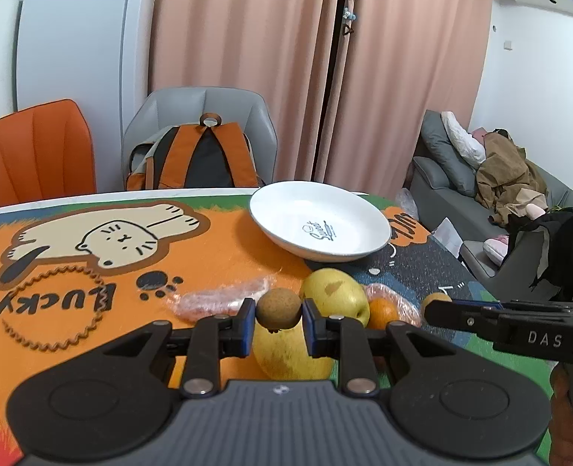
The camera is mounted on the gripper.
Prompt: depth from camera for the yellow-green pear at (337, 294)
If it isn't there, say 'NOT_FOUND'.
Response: That's 22.6cm.

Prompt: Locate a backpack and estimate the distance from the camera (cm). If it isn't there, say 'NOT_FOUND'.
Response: (201, 158), 68.0cm

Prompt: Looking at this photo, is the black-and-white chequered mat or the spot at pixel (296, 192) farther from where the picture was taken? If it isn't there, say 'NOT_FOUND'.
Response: NOT_FOUND

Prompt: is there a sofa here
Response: yes

